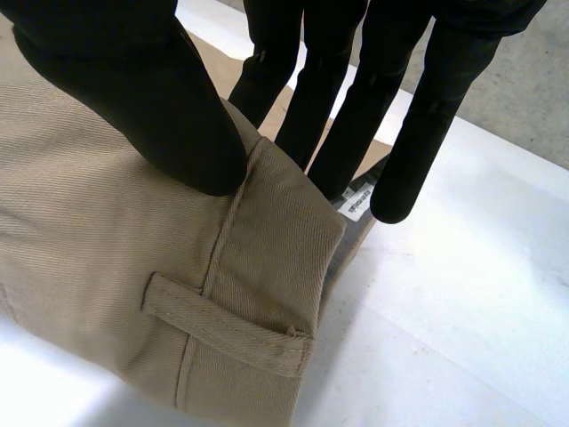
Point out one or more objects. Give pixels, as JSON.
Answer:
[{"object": "waistband", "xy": [274, 236]}]

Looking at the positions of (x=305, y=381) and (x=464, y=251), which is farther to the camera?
(x=464, y=251)

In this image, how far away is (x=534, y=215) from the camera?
1.269 ft

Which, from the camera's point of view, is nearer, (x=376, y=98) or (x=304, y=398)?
(x=376, y=98)

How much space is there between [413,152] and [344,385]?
117mm

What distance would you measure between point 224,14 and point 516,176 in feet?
1.935

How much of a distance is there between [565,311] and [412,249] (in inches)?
5.09

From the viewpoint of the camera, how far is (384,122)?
475 mm

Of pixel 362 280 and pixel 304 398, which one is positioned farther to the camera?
pixel 362 280

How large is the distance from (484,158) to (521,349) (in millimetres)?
332

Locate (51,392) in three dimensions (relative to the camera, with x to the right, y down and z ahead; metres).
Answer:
(-0.089, 0.071, 0.135)

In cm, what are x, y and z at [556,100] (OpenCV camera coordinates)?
(43.8, -17.5, 55.3)

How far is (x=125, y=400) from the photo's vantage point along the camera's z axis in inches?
5.48

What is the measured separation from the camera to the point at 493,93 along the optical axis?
0.588 m

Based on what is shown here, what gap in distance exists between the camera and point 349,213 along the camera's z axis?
274 mm

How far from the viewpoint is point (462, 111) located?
621 millimetres

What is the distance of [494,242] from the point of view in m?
0.316

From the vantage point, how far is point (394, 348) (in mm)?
194
